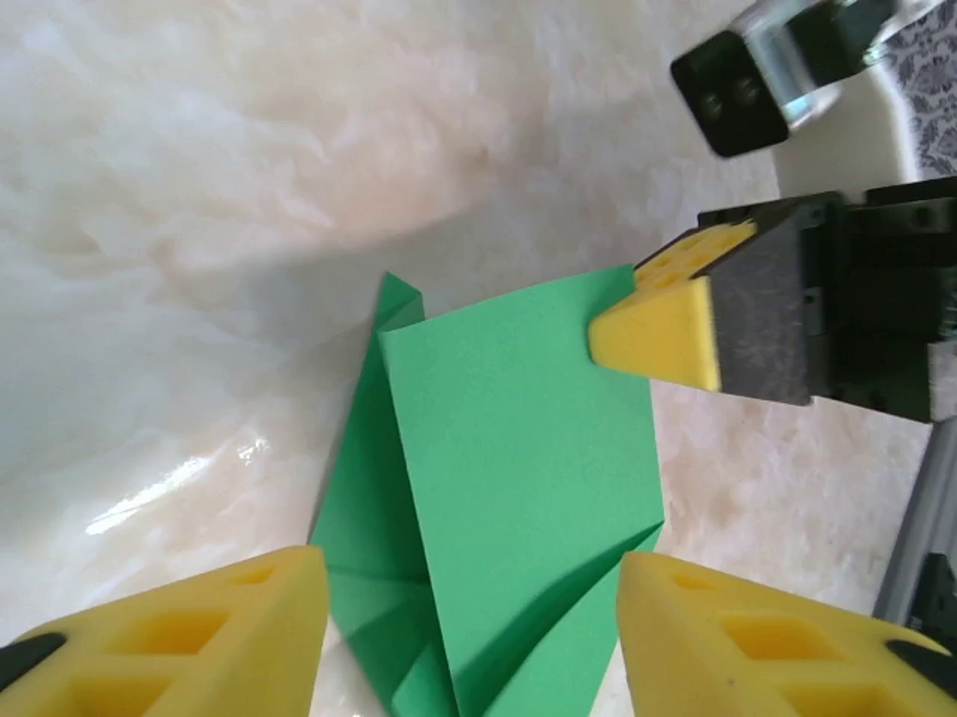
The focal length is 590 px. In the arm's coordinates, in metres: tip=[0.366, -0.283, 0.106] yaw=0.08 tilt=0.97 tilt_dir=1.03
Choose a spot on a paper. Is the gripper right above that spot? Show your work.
Paper: at (473, 556)
Going straight down, the gripper lands at: (259, 556)
Offset right in the picture ≈ 0.046 m
Offset up in the picture ≈ 0.000 m
Picture right, in the arm's axes = (cos(yaw), sin(yaw)) = (cos(0.08), sin(0.08)) = (0.997, 0.080)
Picture up, in the arm's axes = (-sin(yaw), cos(yaw)) = (-0.080, 0.997)
Move = offset right × picture right + offset up × picture up = 0.046 × (0.997, 0.080) + 0.000 × (-0.080, 0.997) = (0.046, 0.004) m
Goal = tip + move = (0.366, -0.283) + (0.046, 0.004) = (0.412, -0.279) m
Distance to move = √(0.046² + 0.004²) = 0.046 m
Lined up (within 0.02 m)? 0.046 ≥ 0.02, so no
